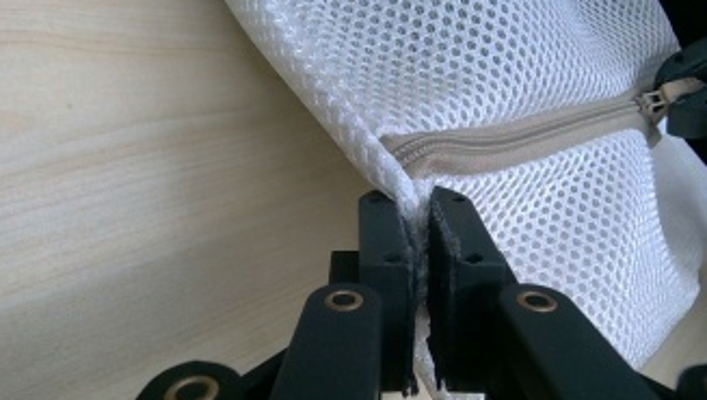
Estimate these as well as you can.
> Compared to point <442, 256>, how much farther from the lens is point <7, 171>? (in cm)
4.6 cm, approximately.
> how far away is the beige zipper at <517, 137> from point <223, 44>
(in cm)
They're about 12.0 cm apart.
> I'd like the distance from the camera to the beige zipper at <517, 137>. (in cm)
15.7 cm from the camera.
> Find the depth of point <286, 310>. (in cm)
It's roughly 15.6 cm from the lens.
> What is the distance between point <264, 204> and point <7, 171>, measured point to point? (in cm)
Estimated: 7.5 cm.
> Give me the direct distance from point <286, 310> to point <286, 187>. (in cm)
4.6 cm or so.
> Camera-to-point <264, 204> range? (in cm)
Estimated at 16.8 cm.
